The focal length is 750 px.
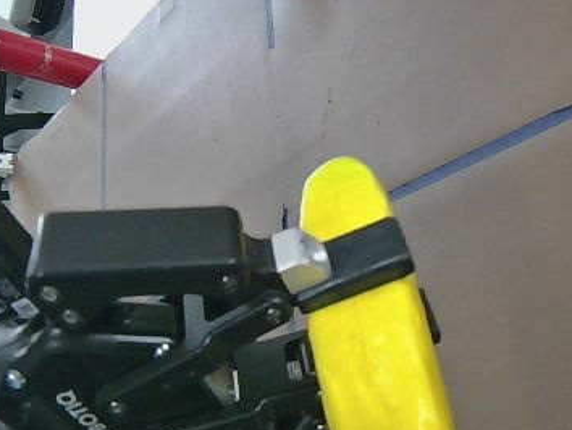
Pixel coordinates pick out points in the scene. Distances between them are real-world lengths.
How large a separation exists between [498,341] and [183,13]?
61.2 centimetres

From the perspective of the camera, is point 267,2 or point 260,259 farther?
point 267,2

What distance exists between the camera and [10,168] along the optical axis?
1.414 m

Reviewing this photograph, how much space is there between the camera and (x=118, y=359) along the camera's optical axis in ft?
0.811

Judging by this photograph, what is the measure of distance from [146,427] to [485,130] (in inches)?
13.37

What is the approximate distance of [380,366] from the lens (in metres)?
0.230

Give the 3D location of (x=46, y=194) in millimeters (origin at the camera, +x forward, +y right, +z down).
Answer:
(1238, -385, -32)

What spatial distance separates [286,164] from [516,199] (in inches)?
10.55

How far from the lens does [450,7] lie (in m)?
0.553

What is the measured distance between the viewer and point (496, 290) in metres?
0.478

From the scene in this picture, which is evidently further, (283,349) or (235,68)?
(235,68)

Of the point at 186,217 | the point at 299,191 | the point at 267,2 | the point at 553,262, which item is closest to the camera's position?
the point at 186,217

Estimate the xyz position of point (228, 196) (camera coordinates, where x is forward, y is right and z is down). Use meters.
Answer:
(0.773, -0.058, -0.019)

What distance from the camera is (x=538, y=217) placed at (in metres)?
0.460

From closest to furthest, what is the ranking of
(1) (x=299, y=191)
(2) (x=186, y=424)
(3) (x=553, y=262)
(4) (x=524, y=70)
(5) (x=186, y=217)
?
(5) (x=186, y=217) → (2) (x=186, y=424) → (3) (x=553, y=262) → (4) (x=524, y=70) → (1) (x=299, y=191)

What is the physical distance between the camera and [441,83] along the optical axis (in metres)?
0.547

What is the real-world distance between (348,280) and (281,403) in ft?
0.190

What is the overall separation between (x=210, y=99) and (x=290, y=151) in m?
0.178

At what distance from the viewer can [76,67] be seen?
52.29 inches

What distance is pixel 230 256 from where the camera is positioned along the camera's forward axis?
0.232 metres

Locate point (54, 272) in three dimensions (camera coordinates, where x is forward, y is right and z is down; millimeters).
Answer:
(229, -69, 17)

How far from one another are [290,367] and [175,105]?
2.199 feet

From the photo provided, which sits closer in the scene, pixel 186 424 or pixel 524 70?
pixel 186 424
